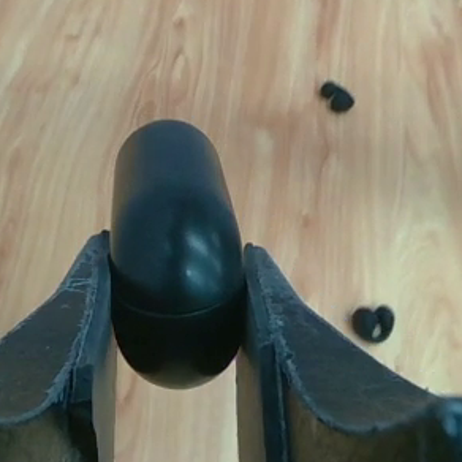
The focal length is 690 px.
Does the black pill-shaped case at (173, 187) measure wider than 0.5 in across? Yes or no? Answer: Yes
